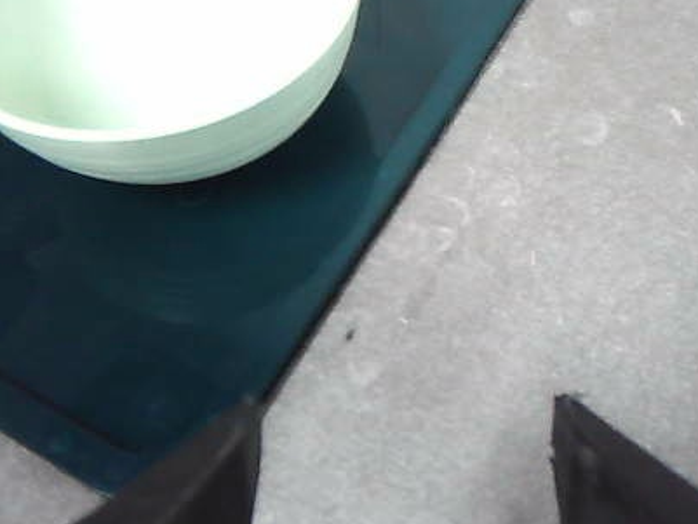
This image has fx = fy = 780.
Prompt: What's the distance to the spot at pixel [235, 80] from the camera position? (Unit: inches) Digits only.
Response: 11.5

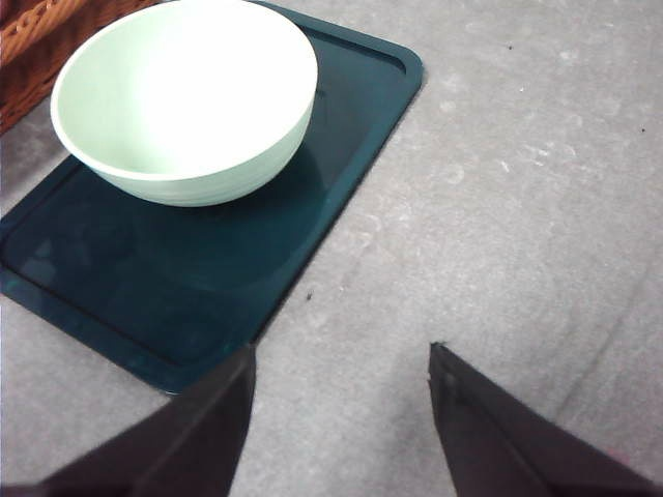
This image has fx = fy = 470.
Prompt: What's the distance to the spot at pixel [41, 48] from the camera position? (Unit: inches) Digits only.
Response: 11.2

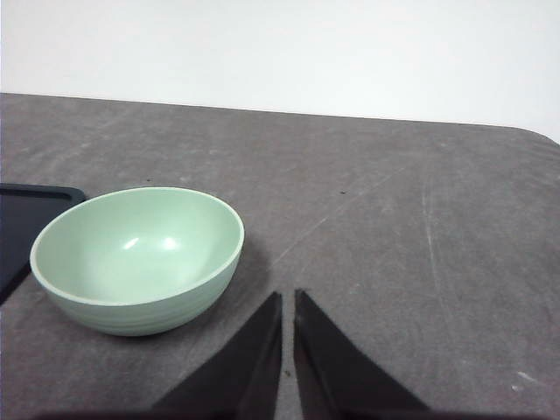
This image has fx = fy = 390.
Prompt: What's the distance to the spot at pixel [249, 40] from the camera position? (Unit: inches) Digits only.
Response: 25.6

